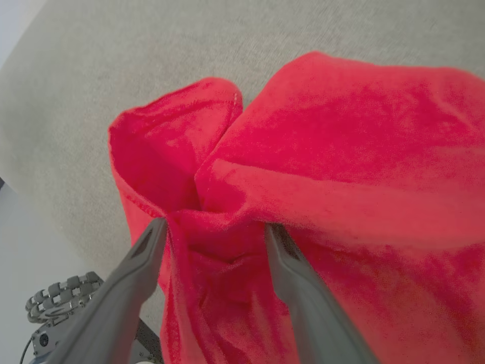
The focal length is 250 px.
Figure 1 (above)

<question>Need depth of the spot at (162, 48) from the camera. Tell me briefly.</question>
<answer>Roughly 24.9 cm.</answer>
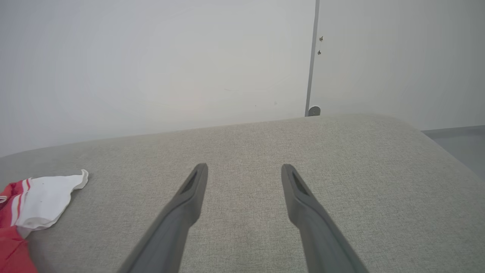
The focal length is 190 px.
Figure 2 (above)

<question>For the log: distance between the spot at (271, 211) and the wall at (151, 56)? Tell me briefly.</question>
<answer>Close to 50.0 cm.</answer>
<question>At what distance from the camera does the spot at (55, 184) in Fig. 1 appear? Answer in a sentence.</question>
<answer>I'd estimate 26.5 cm.</answer>
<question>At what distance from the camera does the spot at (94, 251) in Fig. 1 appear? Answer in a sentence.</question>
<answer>I'd estimate 23.5 cm.</answer>
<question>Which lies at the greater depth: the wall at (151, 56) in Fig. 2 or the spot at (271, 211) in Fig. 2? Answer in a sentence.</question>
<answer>The wall at (151, 56) in Fig. 2 lies farther out.</answer>
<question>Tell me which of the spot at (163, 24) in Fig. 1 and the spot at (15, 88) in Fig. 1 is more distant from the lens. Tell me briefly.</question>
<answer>the spot at (15, 88) in Fig. 1</answer>
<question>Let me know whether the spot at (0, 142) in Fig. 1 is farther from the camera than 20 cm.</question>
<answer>yes</answer>
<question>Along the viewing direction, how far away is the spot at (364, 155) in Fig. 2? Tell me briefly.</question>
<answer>Roughly 31.1 cm.</answer>
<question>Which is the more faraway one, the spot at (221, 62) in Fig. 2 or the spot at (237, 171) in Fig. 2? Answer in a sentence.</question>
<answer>The spot at (221, 62) in Fig. 2 is the farther one.</answer>
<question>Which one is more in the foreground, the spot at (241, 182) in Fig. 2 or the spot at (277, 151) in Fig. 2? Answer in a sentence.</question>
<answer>The spot at (241, 182) in Fig. 2 is nearer the lens.</answer>
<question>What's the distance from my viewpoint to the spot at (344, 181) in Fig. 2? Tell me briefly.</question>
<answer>26.9 cm from the camera.</answer>
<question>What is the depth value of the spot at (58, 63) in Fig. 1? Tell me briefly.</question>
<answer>Around 29.6 cm.</answer>
